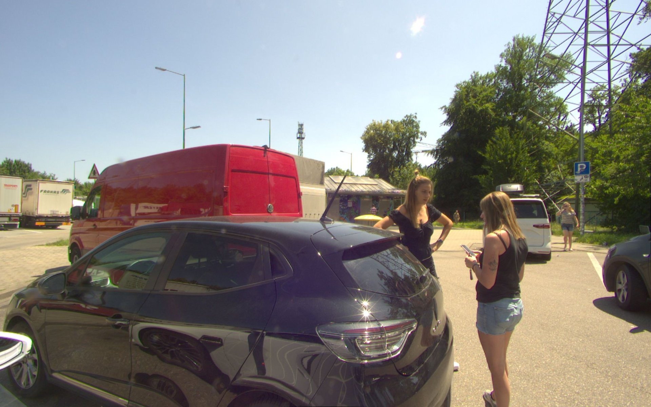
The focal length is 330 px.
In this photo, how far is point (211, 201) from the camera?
4996 millimetres

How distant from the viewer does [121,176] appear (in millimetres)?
6921

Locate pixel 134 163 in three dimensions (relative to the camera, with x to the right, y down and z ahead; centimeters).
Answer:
(-382, -88, 662)

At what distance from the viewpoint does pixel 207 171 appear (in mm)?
5148

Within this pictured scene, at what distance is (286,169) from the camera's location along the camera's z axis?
593cm

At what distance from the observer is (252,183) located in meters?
5.29

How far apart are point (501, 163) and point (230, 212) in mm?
31802

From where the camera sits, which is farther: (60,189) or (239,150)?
(60,189)

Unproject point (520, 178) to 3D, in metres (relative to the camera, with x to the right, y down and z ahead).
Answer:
(18.24, -2.77, 31.19)

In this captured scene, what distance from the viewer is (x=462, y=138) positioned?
50558 mm

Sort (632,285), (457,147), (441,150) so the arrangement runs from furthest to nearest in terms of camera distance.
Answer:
(441,150) → (457,147) → (632,285)

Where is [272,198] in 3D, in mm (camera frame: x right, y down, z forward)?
(-891, -177, 5587)

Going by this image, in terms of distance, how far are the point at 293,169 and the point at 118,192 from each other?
3764 millimetres

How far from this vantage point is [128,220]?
647 cm

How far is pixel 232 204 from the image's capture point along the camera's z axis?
16.4ft

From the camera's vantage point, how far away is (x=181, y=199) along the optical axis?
17.9 feet

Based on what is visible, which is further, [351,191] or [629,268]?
[351,191]

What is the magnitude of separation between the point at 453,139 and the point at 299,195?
48.4 meters

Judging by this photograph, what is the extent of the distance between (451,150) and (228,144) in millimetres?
48202

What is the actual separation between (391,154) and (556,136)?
26.2 m

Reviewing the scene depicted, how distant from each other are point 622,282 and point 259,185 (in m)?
5.95

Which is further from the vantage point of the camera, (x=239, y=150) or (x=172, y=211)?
(x=172, y=211)

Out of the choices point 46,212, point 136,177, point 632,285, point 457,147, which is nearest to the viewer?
point 632,285
